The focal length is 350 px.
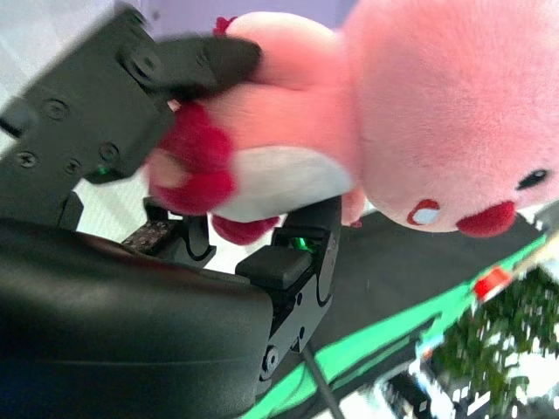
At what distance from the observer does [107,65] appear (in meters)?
0.07

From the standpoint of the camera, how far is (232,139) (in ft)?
0.30

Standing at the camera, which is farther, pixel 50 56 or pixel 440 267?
pixel 440 267

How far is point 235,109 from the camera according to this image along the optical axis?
9.3 cm

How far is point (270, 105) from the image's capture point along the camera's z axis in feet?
0.31

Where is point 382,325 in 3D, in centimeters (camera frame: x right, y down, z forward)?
(21.1, 23.9, 72.5)

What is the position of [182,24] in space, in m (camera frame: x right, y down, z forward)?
(-0.056, -0.106, 0.192)

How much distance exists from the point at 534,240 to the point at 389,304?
15.84 inches

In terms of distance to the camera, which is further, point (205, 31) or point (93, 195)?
point (93, 195)

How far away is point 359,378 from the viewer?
3.642 ft

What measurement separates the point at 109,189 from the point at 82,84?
205 mm

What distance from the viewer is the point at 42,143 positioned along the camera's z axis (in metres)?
0.06

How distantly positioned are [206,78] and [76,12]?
13.6cm

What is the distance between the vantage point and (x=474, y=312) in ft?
11.65

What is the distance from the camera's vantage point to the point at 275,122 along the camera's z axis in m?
0.09

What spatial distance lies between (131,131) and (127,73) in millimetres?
12

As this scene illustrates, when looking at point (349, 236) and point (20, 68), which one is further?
point (349, 236)

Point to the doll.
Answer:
(384, 114)
